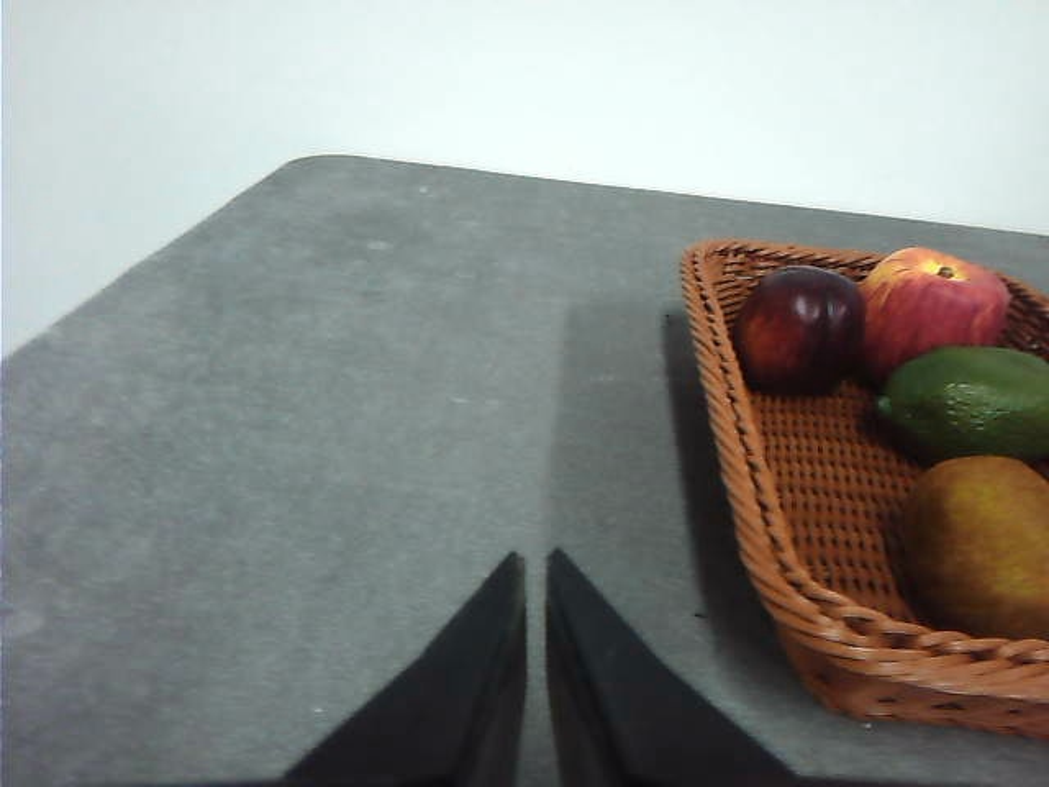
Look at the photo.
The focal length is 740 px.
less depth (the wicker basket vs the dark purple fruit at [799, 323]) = wicker basket
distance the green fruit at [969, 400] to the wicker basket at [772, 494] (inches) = 6
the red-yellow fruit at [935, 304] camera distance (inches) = 14
